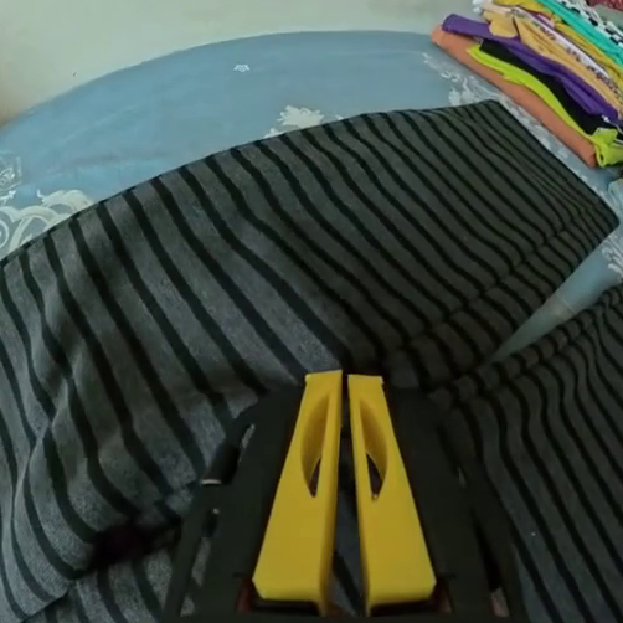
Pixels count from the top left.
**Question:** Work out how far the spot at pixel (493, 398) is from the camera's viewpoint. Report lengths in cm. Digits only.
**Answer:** 28.9

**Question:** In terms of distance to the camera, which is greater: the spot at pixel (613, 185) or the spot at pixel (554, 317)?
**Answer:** spot at pixel (613, 185)

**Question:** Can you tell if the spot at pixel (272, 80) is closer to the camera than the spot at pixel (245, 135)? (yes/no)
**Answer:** No

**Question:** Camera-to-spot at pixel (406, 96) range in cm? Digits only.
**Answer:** 60.4

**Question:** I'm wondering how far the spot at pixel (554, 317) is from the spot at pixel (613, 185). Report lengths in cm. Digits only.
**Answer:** 52.5

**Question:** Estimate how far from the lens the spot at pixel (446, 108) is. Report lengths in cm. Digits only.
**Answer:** 56.0

